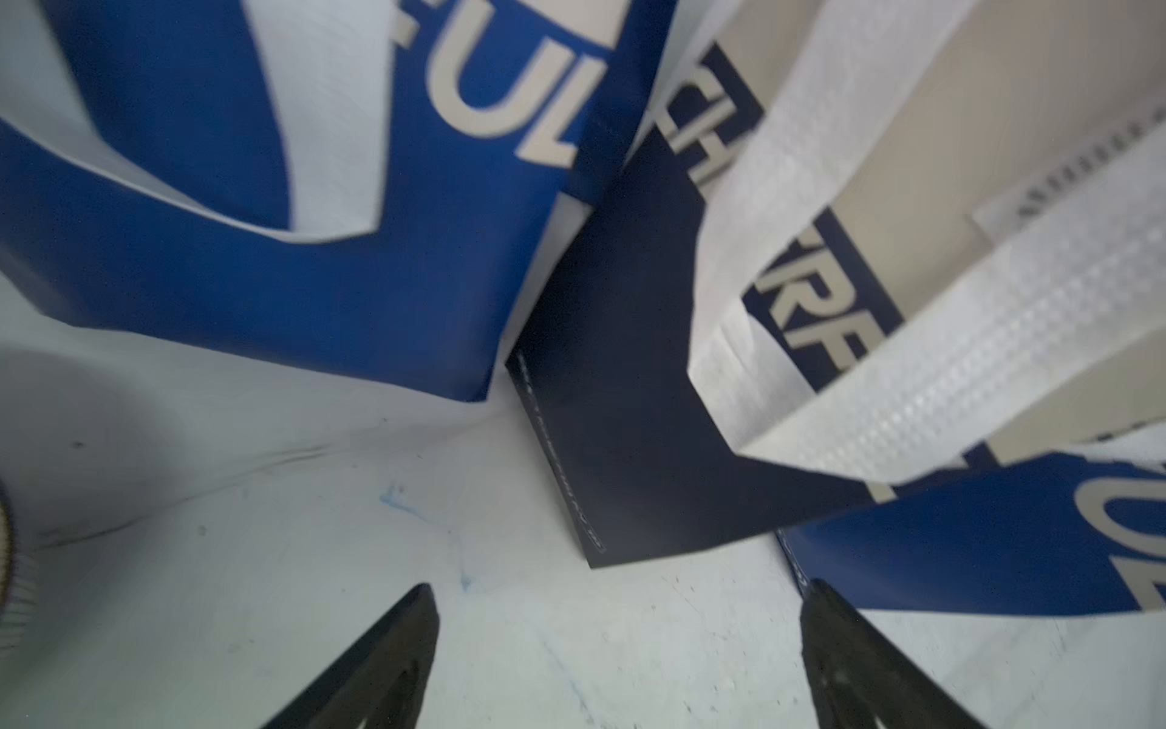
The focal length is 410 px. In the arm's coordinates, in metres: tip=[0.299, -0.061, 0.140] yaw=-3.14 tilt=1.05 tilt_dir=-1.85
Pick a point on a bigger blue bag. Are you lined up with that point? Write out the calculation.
Bigger blue bag: at (208, 216)
Going straight down, the gripper lands at: (491, 606)
Gap right in the picture ≈ -0.104 m
Gap up in the picture ≈ 0.076 m
Picture right, in the arm's axes = (cos(yaw), sin(yaw)) = (cos(-3.14), sin(-3.14)) = (-1.000, -0.002)
Picture up, in the arm's axes = (-sin(yaw), cos(yaw)) = (0.002, -1.000)
Move = gap right × picture right + gap up × picture up = -0.104 × (-1.000, -0.002) + 0.076 × (0.002, -1.000) = (0.104, -0.076) m
New position = tip + move = (0.299, -0.061) + (0.104, -0.076) = (0.403, -0.137) m
Distance to move = √(0.104² + (-0.076)²) = 0.129 m
Lined up (within 0.02 m)? 0.129 ≥ 0.02, so no
